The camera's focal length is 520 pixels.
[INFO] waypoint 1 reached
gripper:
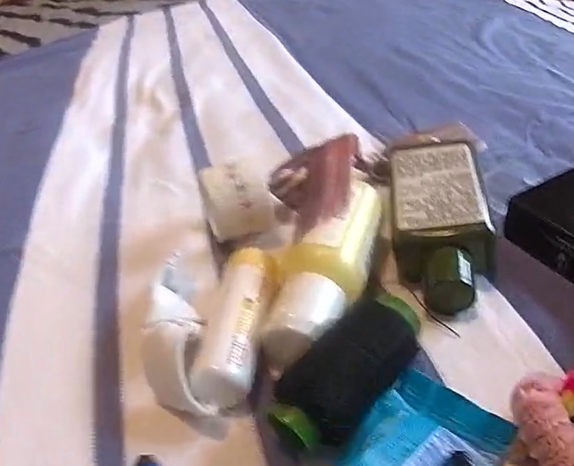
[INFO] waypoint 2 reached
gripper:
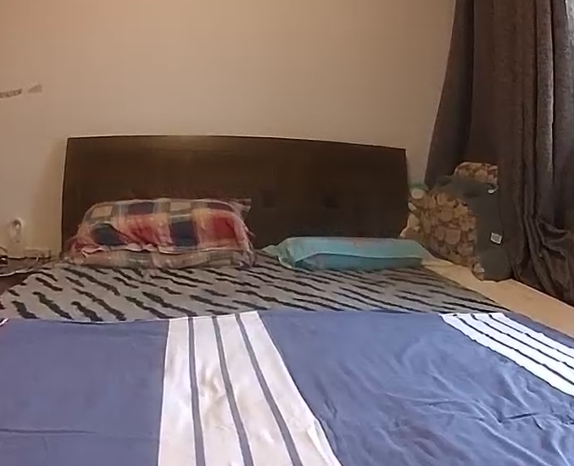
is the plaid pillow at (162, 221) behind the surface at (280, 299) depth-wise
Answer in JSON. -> {"result": true}
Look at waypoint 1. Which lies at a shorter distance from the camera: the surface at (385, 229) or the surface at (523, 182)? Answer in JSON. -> {"result": "surface at (385, 229)"}
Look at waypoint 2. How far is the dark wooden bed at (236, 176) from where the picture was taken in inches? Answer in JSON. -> {"result_in": 85.9}
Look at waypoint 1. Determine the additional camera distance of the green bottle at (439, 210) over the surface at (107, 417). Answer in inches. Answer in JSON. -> {"result_in": 1.5}
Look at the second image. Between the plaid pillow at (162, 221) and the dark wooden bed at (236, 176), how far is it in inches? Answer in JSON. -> {"result_in": 18.9}
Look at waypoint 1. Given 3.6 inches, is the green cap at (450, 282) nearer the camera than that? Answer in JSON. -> {"result": false}
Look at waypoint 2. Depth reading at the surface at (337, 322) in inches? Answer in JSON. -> {"result_in": 44.2}
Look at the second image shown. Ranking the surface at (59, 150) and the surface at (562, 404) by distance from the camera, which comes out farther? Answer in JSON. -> {"result": "surface at (59, 150)"}
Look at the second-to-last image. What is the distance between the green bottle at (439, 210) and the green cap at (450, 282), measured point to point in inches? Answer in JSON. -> {"result_in": 1.3}
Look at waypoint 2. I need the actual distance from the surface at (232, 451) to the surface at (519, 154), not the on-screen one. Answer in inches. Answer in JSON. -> {"result_in": 62.0}
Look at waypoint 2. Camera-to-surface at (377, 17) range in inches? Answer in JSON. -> {"result_in": 89.4}
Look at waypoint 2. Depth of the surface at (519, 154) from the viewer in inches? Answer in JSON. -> {"result_in": 68.1}
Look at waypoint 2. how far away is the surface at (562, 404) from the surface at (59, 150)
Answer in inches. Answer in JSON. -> {"result_in": 82.4}
